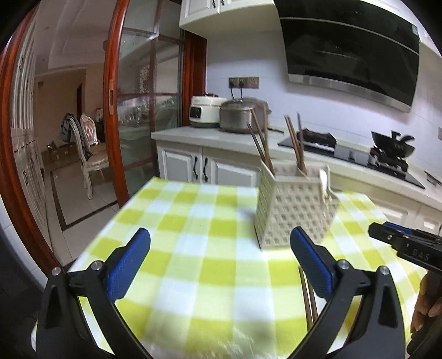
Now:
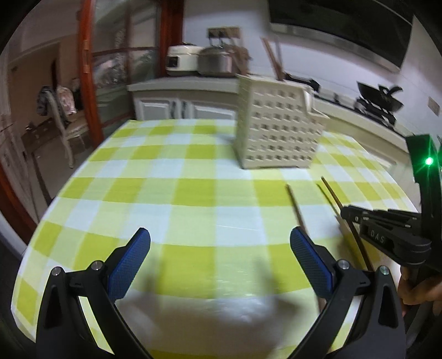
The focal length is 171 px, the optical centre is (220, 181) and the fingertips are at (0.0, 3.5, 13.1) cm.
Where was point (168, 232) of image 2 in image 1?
[194, 307]
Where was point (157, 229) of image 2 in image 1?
[184, 303]
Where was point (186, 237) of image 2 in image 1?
[209, 312]
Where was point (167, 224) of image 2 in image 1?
[193, 300]
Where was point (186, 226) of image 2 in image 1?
[209, 303]
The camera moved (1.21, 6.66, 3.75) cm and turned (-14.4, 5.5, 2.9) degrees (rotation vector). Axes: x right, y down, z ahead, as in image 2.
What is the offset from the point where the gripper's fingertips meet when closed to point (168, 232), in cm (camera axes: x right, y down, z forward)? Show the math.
In image 1: (194, 307)
Lens distortion: too large to triangulate
Depth ≈ 18.4 cm
Right of the camera ≈ -5.9 cm
Down from the camera ≈ 5.8 cm
From the fingertips = (right, down, depth) - fingertips = (-5.9, 5.8, 18.4) - (0.0, 3.5, 13.1) = (-5.9, 2.3, 5.3) cm
Between the fingers? no
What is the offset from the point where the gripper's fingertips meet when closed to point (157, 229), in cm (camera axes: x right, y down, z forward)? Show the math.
In image 1: (184, 303)
Lens distortion: too large to triangulate
Depth ≈ 18.6 cm
Right of the camera ≈ -7.4 cm
Down from the camera ≈ 5.6 cm
From the fingertips = (right, down, depth) - fingertips = (-7.4, 5.6, 18.6) - (0.0, 3.5, 13.1) = (-7.4, 2.1, 5.5) cm
Between the fingers? no
